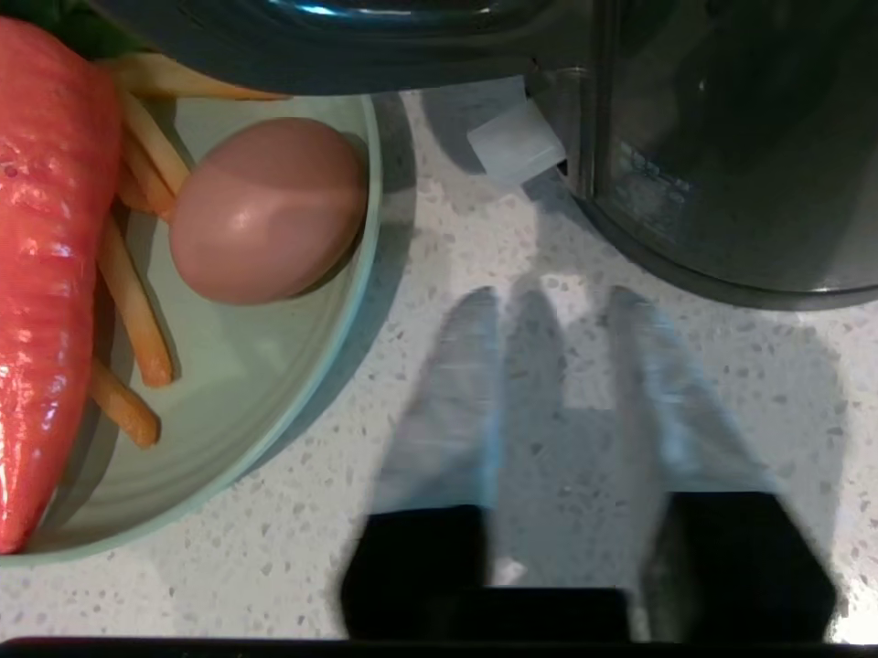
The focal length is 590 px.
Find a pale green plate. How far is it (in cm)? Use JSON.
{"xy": [242, 390], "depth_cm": 18.6}
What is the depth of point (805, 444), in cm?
14.9
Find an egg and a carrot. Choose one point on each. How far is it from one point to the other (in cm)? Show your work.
Egg: pixel (265, 211), depth ≈ 16.0 cm
Carrot: pixel (32, 275), depth ≈ 16.7 cm
Difference across the image ≈ 7.1 cm
Depth difference = 16.7 - 16.0 = 0.7 cm
Total distance = √(difference across the image² + depth difference²) = √(7.1² + 0.7²) = 7.1 cm
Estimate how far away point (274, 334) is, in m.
0.188
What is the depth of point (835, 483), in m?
0.146
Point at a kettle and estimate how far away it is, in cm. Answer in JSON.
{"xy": [781, 165], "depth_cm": 10.2}
